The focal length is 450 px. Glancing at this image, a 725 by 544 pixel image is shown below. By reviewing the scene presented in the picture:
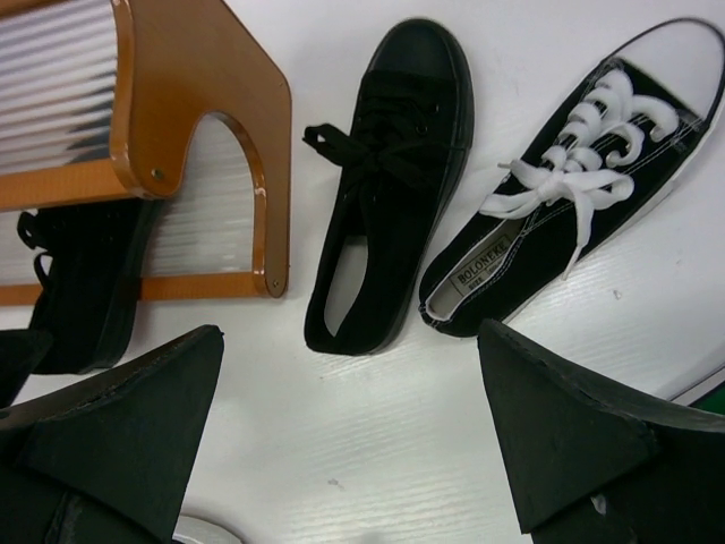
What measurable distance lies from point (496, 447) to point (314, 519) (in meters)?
0.15

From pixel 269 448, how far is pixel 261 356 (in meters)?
0.07

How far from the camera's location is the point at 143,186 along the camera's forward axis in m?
0.22

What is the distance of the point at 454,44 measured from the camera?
0.32m

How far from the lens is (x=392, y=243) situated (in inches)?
11.83

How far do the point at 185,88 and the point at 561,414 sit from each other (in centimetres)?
25.4

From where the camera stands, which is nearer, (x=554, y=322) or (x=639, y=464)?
(x=639, y=464)

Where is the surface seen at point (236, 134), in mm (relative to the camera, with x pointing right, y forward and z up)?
(-90, 313, 99)

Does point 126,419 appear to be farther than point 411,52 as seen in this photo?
No

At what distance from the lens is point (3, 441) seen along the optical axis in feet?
0.20

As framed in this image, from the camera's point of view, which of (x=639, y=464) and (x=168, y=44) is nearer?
(x=639, y=464)

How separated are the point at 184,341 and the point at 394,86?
25.2cm

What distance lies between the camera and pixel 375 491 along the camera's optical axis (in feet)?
1.06

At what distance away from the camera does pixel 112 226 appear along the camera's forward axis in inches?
13.50

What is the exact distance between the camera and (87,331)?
329 millimetres

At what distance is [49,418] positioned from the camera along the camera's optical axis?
7.2 cm

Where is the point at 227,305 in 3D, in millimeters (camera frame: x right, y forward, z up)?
(-117, 379, -26)
